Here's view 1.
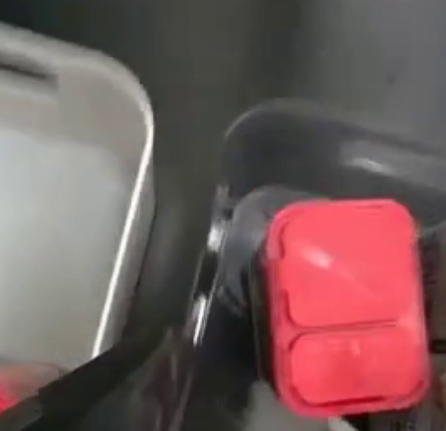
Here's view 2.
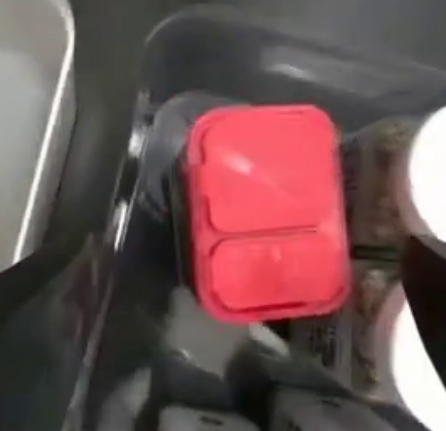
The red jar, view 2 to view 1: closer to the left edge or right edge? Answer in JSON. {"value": "right edge"}
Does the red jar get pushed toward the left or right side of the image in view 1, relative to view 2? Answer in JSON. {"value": "right"}
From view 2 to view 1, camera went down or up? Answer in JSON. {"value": "up"}
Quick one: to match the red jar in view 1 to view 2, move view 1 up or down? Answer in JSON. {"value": "up"}
